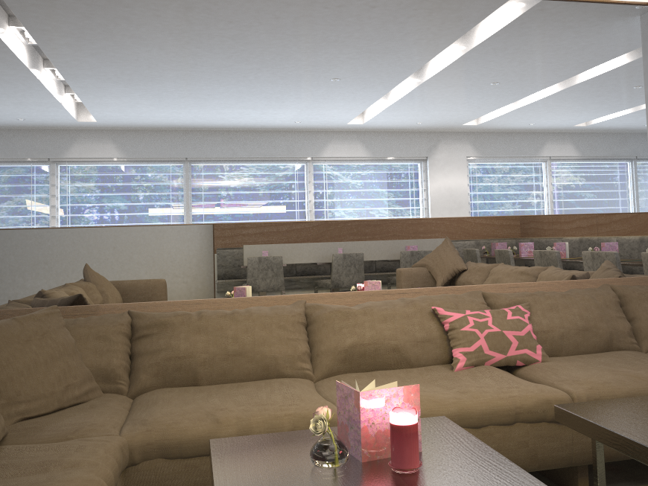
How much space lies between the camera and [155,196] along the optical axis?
9238 mm

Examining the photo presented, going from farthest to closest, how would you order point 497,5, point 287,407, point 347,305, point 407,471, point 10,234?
point 497,5 → point 347,305 → point 10,234 → point 287,407 → point 407,471

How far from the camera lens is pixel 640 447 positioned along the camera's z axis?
1.59 meters

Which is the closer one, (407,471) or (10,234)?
(407,471)

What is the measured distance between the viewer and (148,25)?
15.4 feet

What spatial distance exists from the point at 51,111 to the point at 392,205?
4.86 m

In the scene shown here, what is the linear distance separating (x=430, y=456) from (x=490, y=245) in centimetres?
170

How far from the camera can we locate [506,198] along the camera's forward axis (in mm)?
10282

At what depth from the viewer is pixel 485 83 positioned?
6.77 meters

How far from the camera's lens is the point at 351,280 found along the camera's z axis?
2.97 meters

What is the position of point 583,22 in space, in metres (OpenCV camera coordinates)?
(1.97, -1.67, 4.83)

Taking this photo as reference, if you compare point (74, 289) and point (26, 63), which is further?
point (26, 63)

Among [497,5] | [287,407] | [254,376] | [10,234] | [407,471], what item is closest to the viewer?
[407,471]

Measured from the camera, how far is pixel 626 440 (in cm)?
164

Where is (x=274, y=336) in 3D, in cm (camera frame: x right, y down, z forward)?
(-19, 36, 258)

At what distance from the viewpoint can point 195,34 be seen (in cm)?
492

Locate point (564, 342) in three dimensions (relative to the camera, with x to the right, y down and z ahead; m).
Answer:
(1.01, 0.42, 2.77)

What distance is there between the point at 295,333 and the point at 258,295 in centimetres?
34

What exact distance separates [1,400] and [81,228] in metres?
0.88

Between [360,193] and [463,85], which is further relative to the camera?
[360,193]

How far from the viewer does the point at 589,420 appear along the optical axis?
180 cm

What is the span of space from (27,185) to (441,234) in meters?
7.43

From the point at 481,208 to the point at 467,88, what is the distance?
3515mm
